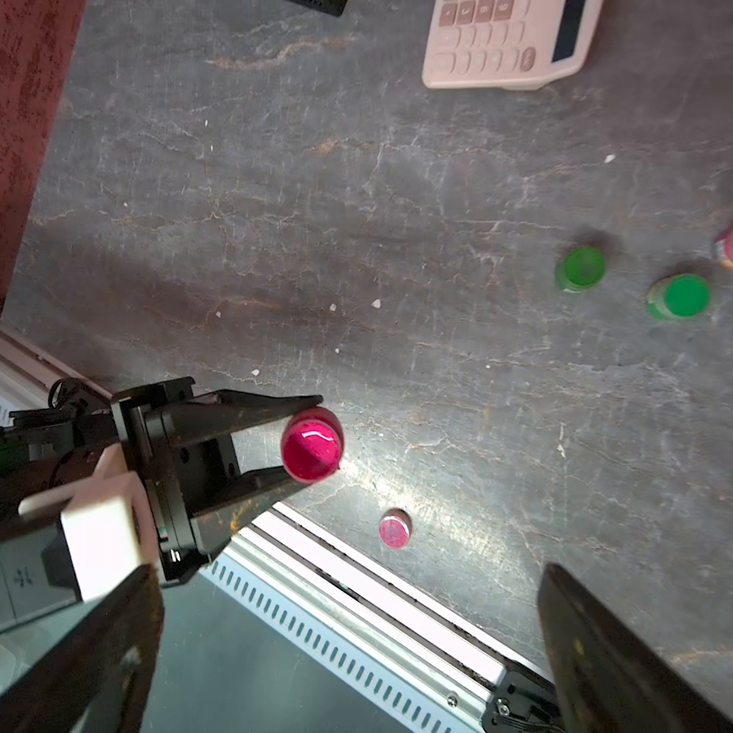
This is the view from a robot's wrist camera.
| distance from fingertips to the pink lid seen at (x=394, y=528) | 35 cm |
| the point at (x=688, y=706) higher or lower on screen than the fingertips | lower |
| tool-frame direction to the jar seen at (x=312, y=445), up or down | down |
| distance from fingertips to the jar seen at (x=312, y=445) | 11 cm |
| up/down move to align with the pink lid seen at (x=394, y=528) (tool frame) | 25 cm down |
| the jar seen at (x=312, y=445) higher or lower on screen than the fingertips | higher |
